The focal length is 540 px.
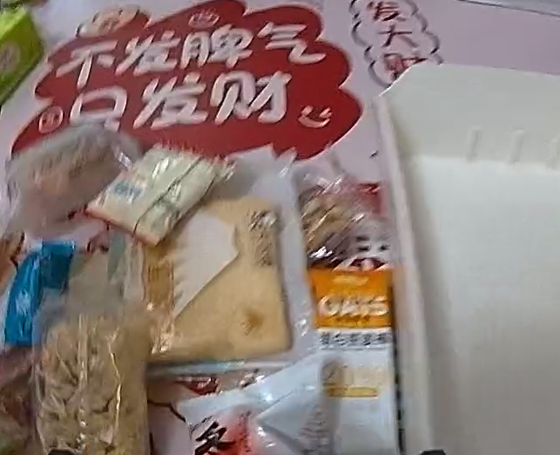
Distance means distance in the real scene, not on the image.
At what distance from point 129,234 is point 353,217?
0.449 ft

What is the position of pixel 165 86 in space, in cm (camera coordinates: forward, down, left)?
(49.2, -13.8, 10.7)

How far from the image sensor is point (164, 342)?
286 millimetres

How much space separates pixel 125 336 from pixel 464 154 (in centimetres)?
28.5

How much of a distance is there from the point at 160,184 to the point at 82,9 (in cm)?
45.0

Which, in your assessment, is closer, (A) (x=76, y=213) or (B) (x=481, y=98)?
(B) (x=481, y=98)

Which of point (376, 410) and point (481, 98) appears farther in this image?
point (481, 98)

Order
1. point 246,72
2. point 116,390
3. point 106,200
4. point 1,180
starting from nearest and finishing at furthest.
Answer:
1. point 116,390
2. point 106,200
3. point 1,180
4. point 246,72

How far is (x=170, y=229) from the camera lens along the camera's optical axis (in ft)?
1.02

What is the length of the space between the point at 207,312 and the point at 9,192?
182mm

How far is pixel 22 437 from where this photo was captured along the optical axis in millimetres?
276

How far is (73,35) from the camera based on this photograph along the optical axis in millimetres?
585

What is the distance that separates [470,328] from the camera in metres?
0.32

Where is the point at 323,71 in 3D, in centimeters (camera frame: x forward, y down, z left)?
(49.4, -15.0, -4.2)

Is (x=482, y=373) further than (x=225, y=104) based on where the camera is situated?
No

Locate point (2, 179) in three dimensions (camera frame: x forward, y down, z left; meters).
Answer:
(0.431, -0.050, 0.246)

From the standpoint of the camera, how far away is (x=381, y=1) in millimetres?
586

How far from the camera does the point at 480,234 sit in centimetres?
36.0

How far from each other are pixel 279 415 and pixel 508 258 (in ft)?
0.68

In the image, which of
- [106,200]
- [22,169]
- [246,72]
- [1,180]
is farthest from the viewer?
[246,72]

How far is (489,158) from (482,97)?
0.190ft

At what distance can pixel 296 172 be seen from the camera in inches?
16.08

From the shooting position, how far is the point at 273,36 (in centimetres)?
54.0
